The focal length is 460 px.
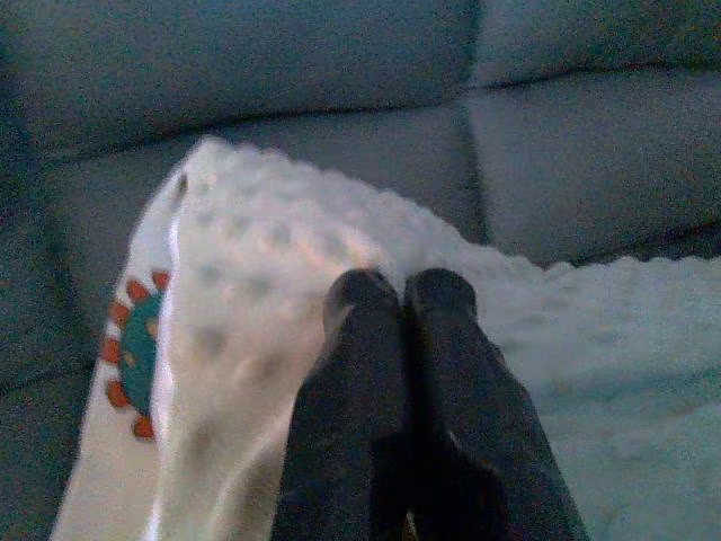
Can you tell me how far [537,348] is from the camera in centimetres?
10.6

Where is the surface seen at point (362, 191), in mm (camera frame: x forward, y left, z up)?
(157, 1, 28)

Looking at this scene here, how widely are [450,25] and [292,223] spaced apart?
20.80 inches

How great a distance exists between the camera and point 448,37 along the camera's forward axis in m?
0.556

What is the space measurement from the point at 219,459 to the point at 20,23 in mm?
503

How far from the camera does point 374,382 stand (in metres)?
0.064

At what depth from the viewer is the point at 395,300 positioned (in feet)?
0.290

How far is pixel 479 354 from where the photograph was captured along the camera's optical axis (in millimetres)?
69

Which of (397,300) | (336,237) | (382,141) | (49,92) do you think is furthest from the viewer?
(382,141)

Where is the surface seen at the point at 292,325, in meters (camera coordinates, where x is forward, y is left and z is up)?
(0.099, 0.016, -0.011)

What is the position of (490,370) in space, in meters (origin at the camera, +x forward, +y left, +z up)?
(0.067, -0.018, -0.014)

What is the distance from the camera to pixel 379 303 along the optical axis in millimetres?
82

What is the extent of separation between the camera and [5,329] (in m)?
0.478

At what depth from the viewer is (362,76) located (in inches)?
21.11

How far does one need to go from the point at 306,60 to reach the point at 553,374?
488mm

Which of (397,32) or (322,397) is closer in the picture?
(322,397)

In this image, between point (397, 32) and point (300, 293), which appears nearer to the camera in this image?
point (300, 293)

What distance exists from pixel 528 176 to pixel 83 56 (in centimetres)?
55.2

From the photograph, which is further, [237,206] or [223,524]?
[237,206]

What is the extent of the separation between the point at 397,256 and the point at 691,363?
76 millimetres

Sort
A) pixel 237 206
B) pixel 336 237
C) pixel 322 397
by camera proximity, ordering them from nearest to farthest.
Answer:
1. pixel 322 397
2. pixel 336 237
3. pixel 237 206

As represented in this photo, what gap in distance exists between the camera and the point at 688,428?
0.098 metres
